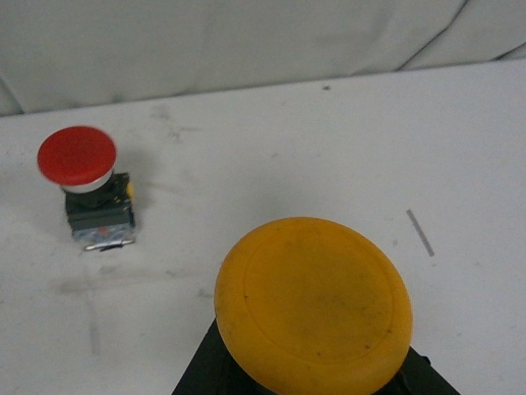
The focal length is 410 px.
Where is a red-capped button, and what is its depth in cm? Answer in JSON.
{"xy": [77, 155], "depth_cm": 20.5}
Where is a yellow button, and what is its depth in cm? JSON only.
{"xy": [312, 309], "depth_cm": 7.1}
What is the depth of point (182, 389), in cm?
7.0
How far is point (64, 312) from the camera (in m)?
0.236
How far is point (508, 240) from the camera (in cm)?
28.8
